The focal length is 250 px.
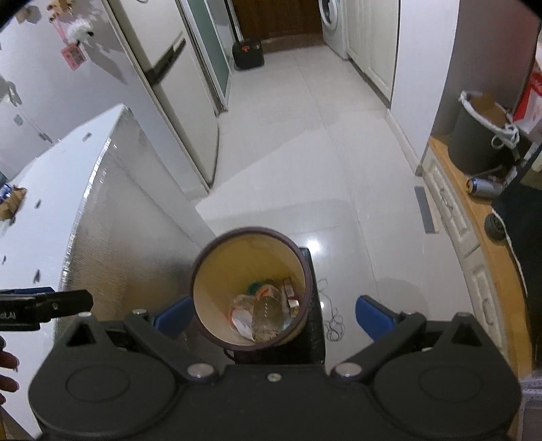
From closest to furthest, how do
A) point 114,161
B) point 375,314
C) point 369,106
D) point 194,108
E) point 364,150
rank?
1. point 375,314
2. point 114,161
3. point 194,108
4. point 364,150
5. point 369,106

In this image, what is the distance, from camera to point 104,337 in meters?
0.061

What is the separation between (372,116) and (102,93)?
1.453m

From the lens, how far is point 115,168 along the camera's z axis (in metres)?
0.411

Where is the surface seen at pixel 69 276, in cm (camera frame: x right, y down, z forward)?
(-29.9, 6.0, 26.9)

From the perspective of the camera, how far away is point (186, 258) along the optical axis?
2.162 feet

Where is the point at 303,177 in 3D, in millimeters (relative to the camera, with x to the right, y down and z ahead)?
(134, -289, 1232)

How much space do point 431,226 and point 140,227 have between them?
1113mm

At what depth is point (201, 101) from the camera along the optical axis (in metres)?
1.208

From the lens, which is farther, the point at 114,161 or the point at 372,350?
the point at 114,161

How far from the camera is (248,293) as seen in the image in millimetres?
690

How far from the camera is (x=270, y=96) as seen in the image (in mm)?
1633

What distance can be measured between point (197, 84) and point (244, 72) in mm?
1015

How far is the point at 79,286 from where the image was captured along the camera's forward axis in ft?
0.928

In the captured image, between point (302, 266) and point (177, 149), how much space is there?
83.5 centimetres

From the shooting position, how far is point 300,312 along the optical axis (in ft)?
1.408

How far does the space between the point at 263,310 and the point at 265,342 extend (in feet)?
0.538

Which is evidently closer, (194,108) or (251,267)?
(251,267)

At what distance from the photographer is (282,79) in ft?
5.698

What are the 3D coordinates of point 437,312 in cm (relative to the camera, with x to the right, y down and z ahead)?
(64.2, 30.7, 82.3)

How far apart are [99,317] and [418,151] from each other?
1.360 meters

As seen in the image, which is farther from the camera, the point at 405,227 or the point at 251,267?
the point at 405,227

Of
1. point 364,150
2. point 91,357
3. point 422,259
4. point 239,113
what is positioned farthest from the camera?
point 239,113
